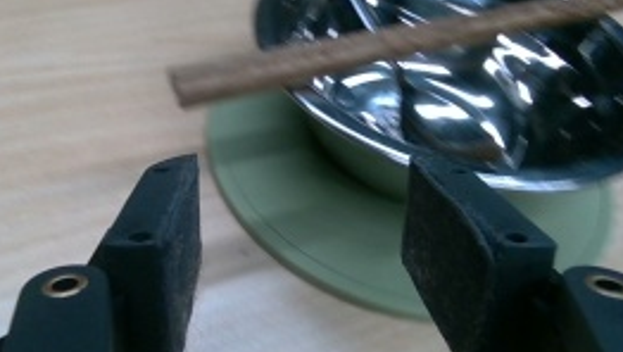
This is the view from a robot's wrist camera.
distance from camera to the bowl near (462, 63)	220 mm
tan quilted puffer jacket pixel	no tan quilted puffer jacket in this image
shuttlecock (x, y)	not in frame
